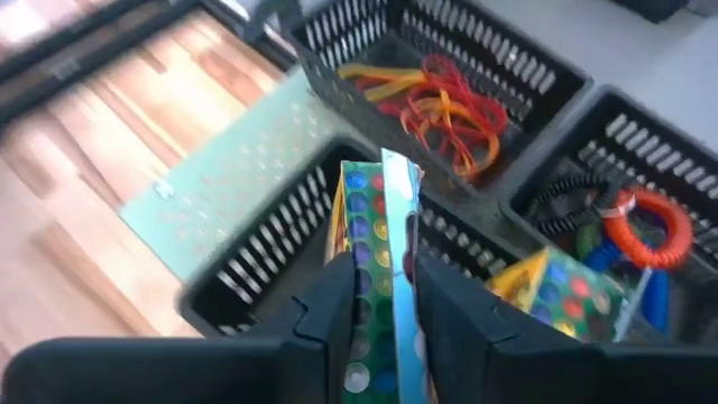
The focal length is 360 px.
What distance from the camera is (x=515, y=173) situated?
0.19 m

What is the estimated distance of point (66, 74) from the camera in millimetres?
418

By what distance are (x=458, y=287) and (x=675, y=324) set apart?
223 mm

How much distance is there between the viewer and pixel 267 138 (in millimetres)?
246

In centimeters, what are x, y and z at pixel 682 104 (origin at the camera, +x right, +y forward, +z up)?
(145.0, 160.3, 44.9)

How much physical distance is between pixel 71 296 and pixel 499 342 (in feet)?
1.34

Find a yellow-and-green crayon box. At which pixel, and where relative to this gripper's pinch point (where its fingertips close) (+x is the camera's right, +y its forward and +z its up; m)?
(379, 225), offset (-0.004, -0.004, 0.013)

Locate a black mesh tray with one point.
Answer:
[264,264]

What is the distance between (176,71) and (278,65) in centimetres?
12.6

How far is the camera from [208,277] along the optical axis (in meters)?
0.16

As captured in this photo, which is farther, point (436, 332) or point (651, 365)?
point (436, 332)

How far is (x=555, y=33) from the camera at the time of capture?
5.673ft

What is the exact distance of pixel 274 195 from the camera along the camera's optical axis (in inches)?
6.67

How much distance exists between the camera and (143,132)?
41.2 cm

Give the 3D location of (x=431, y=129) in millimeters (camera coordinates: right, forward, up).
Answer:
(52, 252, 53)

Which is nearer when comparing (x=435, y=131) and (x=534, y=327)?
(x=534, y=327)

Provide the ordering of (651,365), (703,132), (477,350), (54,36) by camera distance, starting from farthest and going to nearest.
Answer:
(703,132) → (54,36) → (477,350) → (651,365)

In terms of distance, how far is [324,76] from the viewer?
218 millimetres

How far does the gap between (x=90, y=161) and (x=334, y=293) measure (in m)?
0.43
